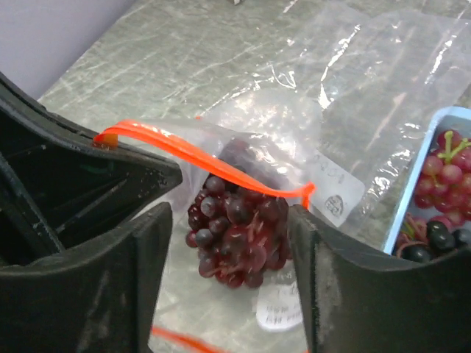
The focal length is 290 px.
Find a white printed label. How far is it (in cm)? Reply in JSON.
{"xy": [339, 193], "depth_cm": 33.0}
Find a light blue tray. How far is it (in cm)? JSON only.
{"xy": [455, 118], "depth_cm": 26.0}
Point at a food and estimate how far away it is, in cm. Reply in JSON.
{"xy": [238, 233], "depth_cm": 24.7}
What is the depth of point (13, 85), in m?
0.131
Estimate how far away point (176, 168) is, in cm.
18.4
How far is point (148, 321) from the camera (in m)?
0.092
